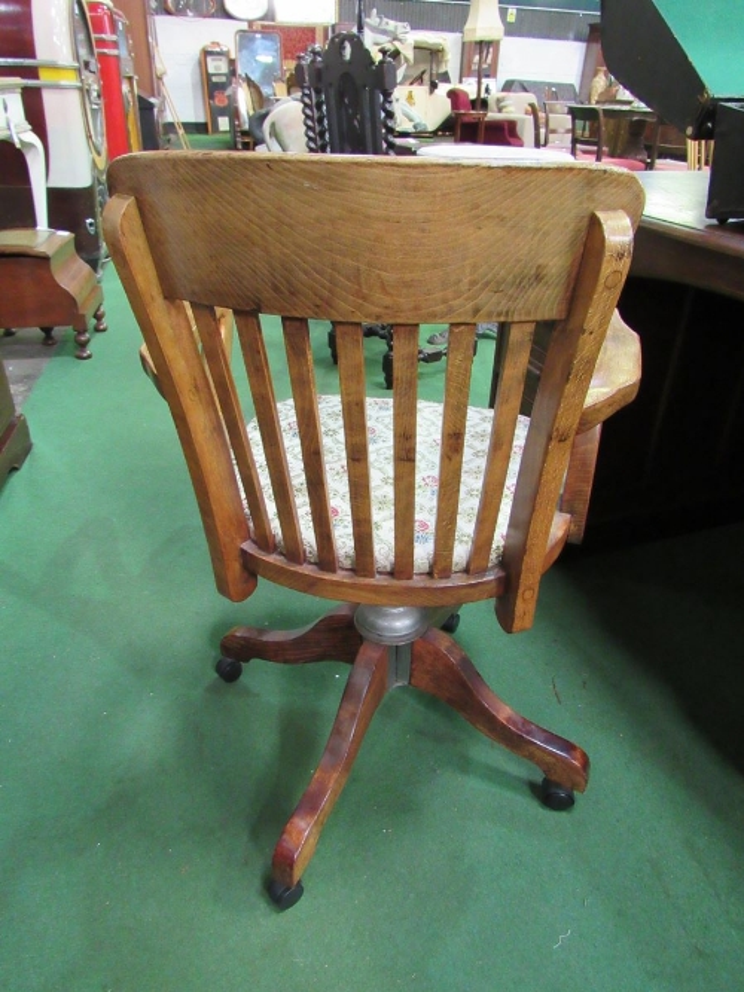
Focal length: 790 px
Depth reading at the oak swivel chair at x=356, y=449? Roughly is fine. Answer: 0.85 m
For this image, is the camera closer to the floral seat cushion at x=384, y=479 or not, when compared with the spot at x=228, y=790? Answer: Yes
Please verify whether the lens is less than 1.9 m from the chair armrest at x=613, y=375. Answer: Yes
